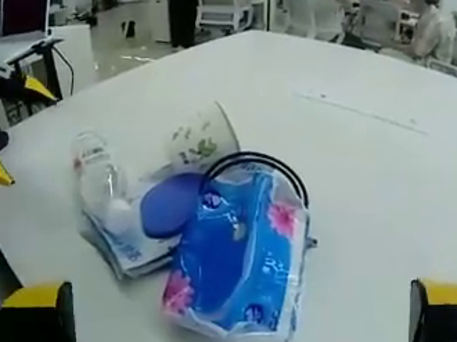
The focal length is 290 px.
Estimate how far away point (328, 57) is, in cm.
86.6
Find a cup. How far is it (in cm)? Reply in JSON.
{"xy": [204, 139], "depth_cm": 32.9}
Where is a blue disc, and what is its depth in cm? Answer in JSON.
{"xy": [168, 207], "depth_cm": 31.0}
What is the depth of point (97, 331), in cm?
19.7
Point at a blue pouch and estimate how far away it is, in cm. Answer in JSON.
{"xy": [231, 291], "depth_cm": 19.4}
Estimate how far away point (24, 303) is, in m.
0.070
